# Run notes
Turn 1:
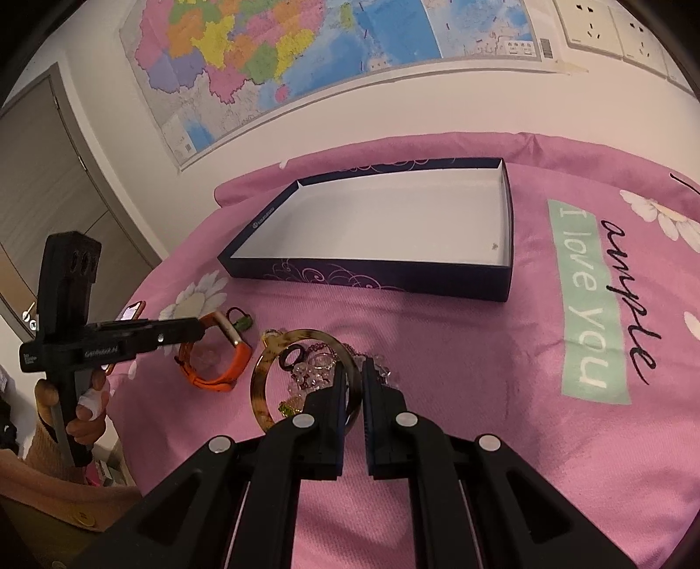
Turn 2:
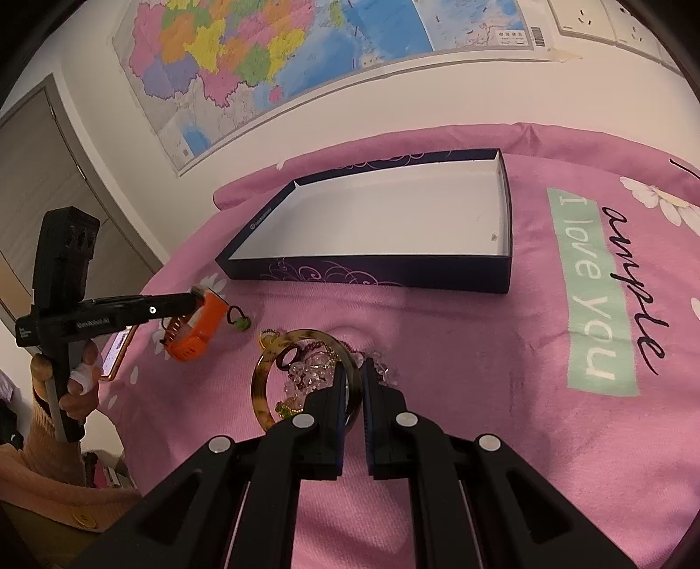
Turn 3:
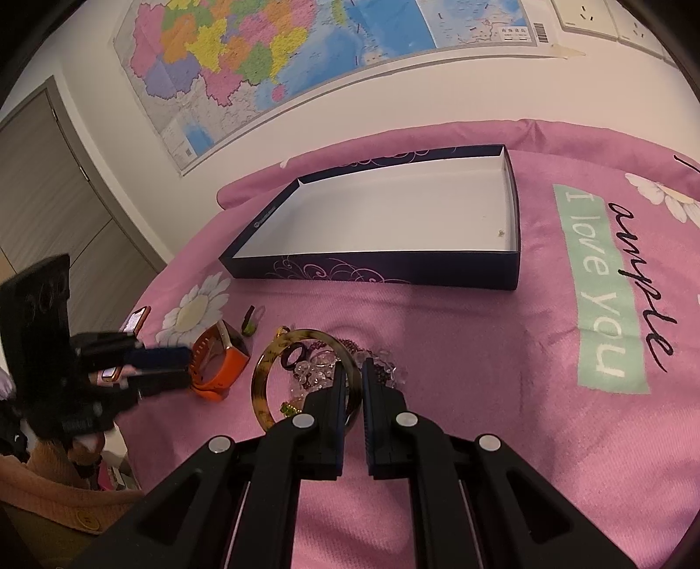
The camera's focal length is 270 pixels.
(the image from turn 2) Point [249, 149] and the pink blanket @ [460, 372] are 575 mm apart.
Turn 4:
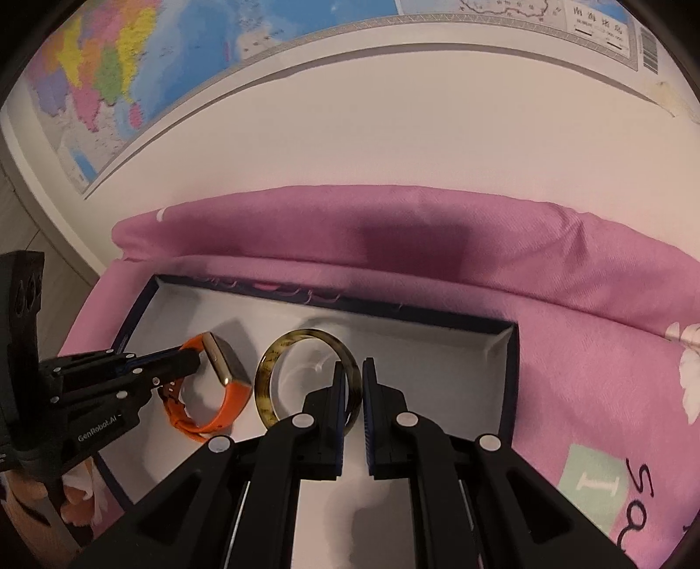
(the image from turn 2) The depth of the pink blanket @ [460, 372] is 133 mm.
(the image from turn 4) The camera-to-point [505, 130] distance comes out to 109 mm.
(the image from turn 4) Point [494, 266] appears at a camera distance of 159 mm.
